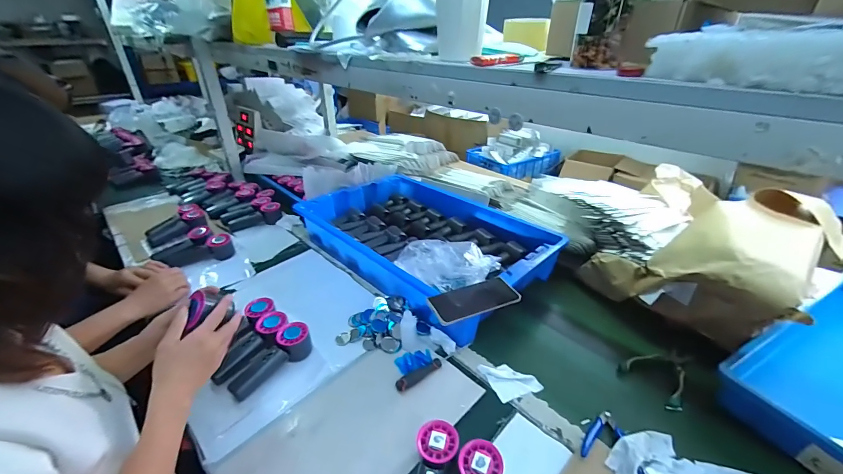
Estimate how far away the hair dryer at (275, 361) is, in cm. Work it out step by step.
Opposite edges: (234, 397), (308, 329)
Actual size parallel to the image plane ≈ 18.3 cm
Size in pixels = √((308 - 234)² + (397 - 329)²) = 100 px
Focal length ≈ 360 px
Depth = focal length × actual size / size in pixels = 360 × 18.3 / 100 = 65.9 cm
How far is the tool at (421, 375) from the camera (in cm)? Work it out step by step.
Opposite edges: (396, 388), (441, 362)
Actual size parallel to the image plane ≈ 9.3 cm
Size in pixels = √((441 - 396)² + (388 - 362)²) = 52 px
Depth = focal length × actual size / size in pixels = 360 × 9.3 / 52 = 64.4 cm
